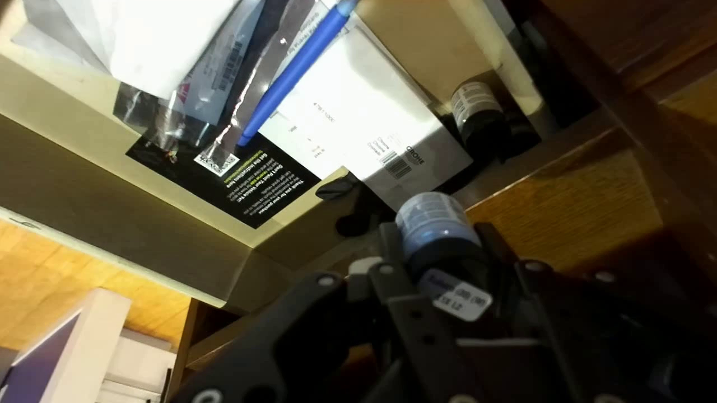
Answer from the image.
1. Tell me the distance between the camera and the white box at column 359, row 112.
Approx. 302 millimeters
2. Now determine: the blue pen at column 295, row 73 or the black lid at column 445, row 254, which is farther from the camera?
The blue pen
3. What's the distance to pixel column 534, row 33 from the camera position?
Approx. 256 millimeters
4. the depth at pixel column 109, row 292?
Approx. 2286 millimeters
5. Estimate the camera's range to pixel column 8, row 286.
Approx. 2198 millimeters
